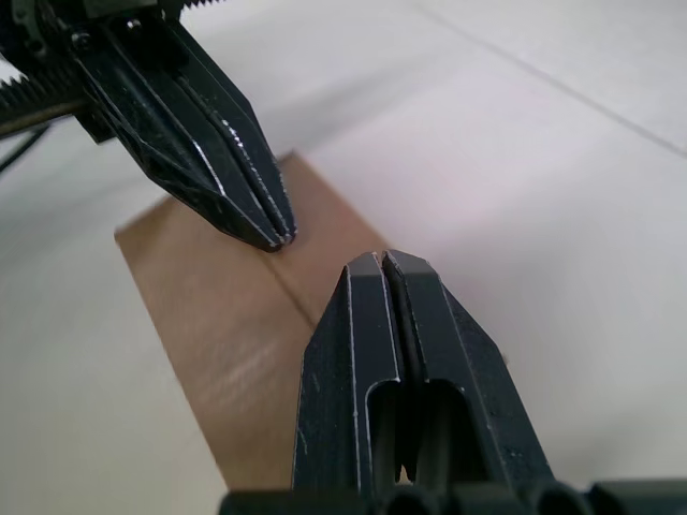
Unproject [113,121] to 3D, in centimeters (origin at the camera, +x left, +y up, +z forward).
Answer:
(6.0, 3.5, 10.8)

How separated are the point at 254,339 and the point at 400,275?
4.4 centimetres

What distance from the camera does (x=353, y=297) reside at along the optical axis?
7.5 centimetres

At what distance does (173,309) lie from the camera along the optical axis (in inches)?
4.63

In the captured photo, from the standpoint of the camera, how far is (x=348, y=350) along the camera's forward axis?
6.4 cm

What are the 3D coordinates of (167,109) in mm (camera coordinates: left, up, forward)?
(43, 36, 103)

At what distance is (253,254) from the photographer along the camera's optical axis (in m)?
0.119

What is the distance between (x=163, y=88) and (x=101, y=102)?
0.058ft

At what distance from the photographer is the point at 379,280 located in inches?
3.28

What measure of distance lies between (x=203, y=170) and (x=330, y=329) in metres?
0.056

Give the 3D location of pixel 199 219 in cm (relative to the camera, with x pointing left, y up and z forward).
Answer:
(4.4, 1.1, 12.7)

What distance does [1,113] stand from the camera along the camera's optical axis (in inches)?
4.37

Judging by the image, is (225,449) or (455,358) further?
(225,449)

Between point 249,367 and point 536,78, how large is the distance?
0.272m

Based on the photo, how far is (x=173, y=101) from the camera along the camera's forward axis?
0.105 m

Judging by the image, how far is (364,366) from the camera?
0.061m

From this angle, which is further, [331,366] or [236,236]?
[236,236]

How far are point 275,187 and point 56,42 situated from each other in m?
0.070

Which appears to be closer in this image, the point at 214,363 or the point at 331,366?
the point at 331,366

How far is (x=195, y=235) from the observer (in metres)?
0.125
